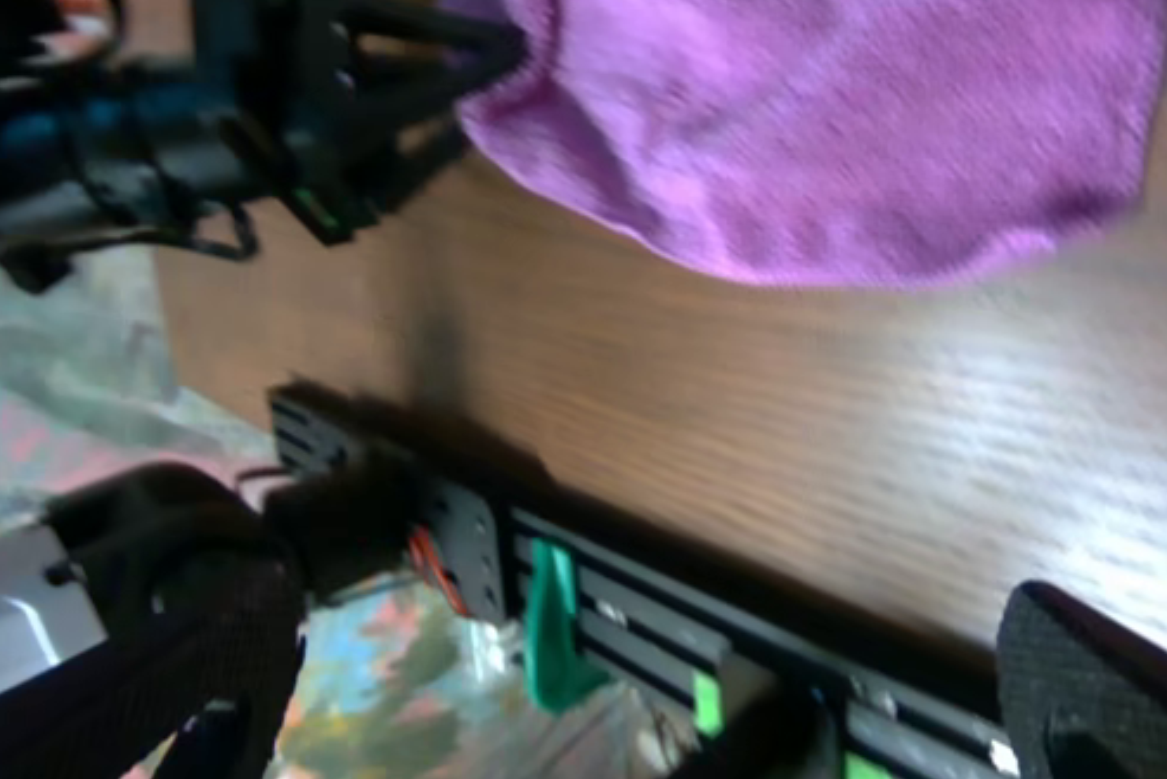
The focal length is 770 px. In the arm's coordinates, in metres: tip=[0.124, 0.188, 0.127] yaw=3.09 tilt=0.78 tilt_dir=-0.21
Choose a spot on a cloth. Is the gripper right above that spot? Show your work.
Cloth: pixel (836, 107)
Spot straight below the gripper: (1040, 368)
Error right in the picture: about -0.062 m
Error up in the picture: about 0.061 m
Picture right, in the arm's axes = (cos(yaw), sin(yaw)) = (cos(3.09), sin(3.09)) = (-0.999, 0.052)
Picture up, in the arm's axes = (-sin(yaw), cos(yaw)) = (-0.052, -0.999)
Move = error right * picture right + error up * picture up = -0.062 * (-0.999, 0.052) + 0.061 * (-0.052, -0.999) = (0.059, -0.064) m
Goal = tip + move = (0.124, 0.188) + (0.059, -0.064) = (0.183, 0.124) m
Distance to move = sqrt(0.059^2 + (-0.064)^2) = 0.087 m
Lined up (within 0.02 m)? 0.087 >= 0.02, so no
